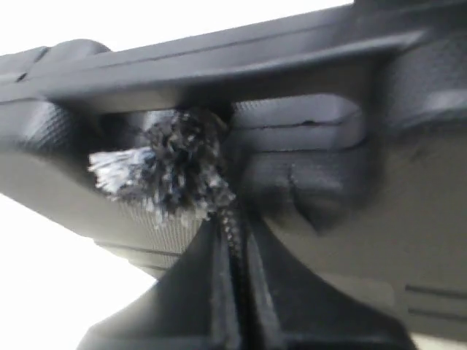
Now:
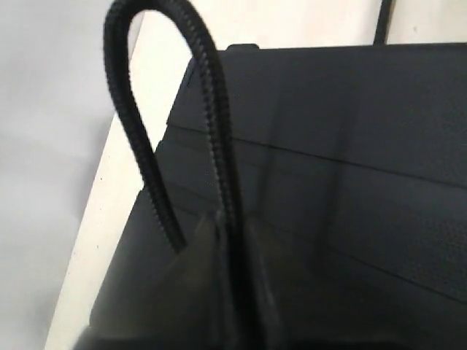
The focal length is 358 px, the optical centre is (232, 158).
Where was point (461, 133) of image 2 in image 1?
out of view
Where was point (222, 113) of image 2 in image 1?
moved
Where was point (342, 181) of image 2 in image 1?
out of view
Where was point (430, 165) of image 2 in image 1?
out of view
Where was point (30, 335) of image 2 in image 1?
out of view
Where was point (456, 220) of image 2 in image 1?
out of view
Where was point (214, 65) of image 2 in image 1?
moved
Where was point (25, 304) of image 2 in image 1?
out of view
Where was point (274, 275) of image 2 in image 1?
on the gripper
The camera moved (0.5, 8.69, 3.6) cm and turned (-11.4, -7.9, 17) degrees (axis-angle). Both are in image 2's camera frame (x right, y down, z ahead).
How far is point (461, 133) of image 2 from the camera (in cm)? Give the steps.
Match in image 1: out of view, so can't triangulate
Depth ≈ 13.8 cm
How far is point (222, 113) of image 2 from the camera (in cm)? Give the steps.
Match in image 1: it moved, so can't triangulate
Depth ≈ 9.5 cm
